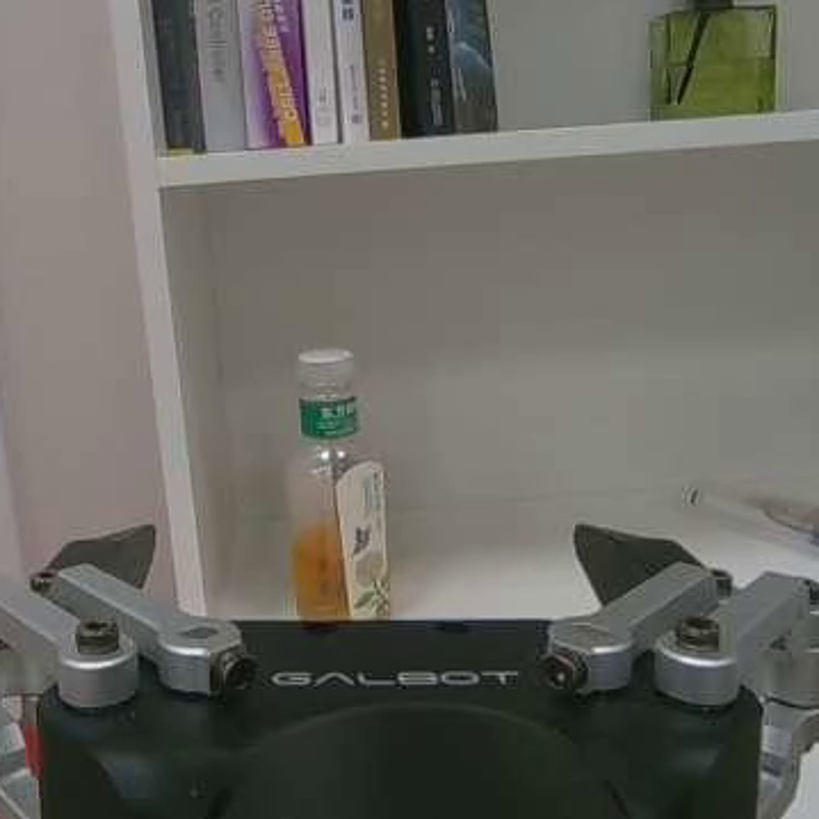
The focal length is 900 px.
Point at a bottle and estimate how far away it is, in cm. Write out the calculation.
Location: (334, 482)
Edges: (287, 486), (383, 483)
Apparent span = sqrt((383 - 287)^2 + (486 - 483)^2) = 96 px
Physical span ≈ 6.7 cm
Distance from the camera = focal length * physical span / apparent span = 900 * 6.7 / 96 = 62.8 cm
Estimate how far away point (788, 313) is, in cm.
82.4
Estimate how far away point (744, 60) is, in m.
0.74
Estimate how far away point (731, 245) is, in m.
0.81
